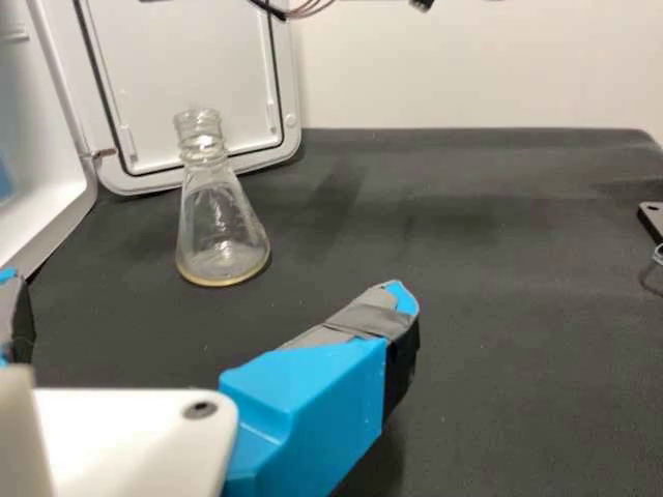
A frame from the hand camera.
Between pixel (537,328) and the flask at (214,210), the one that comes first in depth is pixel (537,328).
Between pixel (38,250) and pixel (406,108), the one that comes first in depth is pixel (38,250).
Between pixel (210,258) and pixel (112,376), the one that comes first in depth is pixel (112,376).
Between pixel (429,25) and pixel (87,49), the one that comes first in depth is pixel (87,49).
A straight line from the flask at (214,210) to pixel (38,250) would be 18.0 cm long.
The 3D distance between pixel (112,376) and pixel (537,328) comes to 27.9 cm.
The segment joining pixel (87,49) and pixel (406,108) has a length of 45.2 cm.
